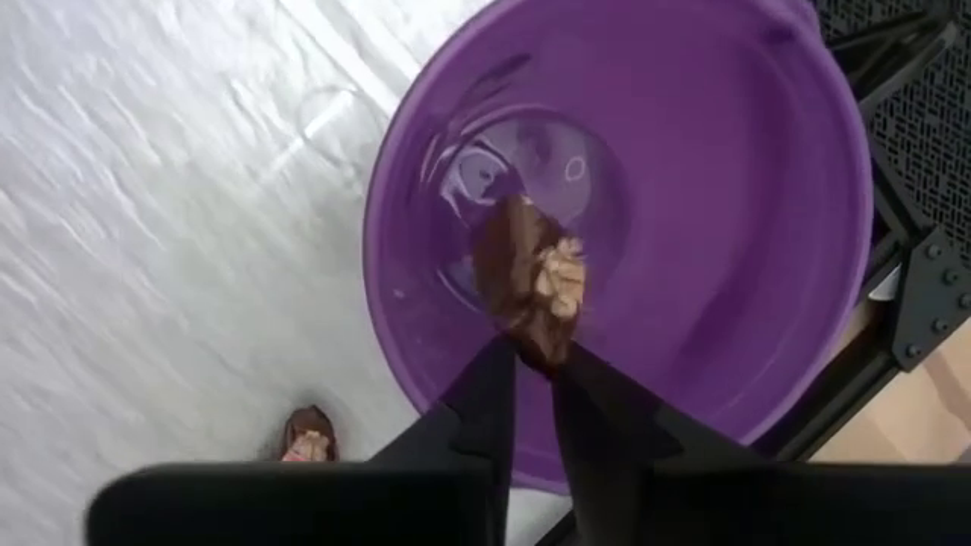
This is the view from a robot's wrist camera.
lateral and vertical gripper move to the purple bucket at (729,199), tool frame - 8 centimetres right; 2 centimetres up
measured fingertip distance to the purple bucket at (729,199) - 11 centimetres
